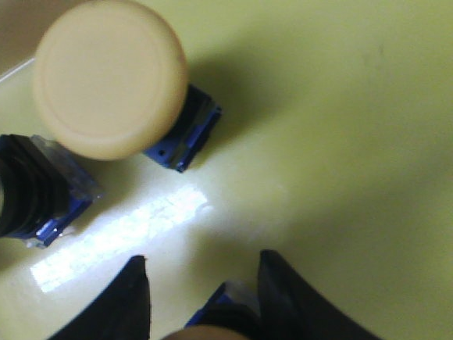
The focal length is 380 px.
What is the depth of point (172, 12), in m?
0.168
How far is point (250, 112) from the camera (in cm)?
16.3
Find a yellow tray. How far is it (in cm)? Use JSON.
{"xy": [323, 167], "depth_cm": 15.8}
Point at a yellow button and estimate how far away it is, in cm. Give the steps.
Pixel: (110, 82)
Edges: (34, 79), (187, 79)
Size in pixels = 187 - 34 = 153 px
Real size ≈ 3.7 cm
Distance = focal length × real size / size in pixels = 380 × 3.7 / 153 = 9.2 cm
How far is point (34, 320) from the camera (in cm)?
17.4
